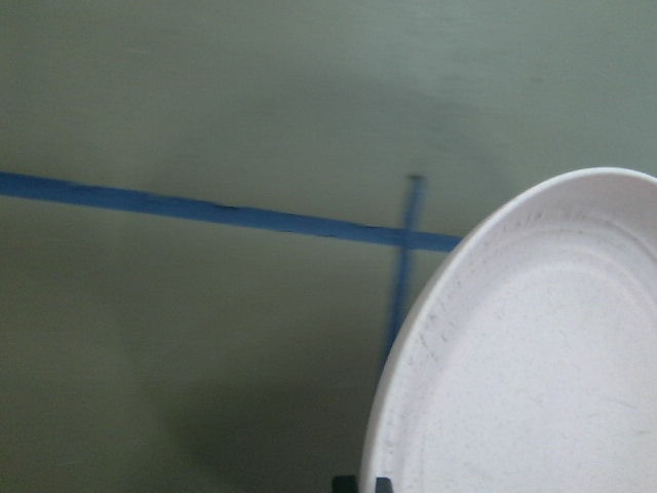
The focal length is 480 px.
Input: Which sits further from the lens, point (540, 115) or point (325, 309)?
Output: I think point (540, 115).
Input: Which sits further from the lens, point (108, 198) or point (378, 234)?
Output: I think point (378, 234).
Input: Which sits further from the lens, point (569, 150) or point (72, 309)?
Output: I think point (569, 150).
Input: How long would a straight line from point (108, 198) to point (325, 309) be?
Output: Around 116 mm.
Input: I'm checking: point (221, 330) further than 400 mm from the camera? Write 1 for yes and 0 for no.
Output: 0
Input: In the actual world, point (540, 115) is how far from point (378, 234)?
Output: It's about 131 mm.
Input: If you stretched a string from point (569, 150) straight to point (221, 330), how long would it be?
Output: That's roughly 236 mm.
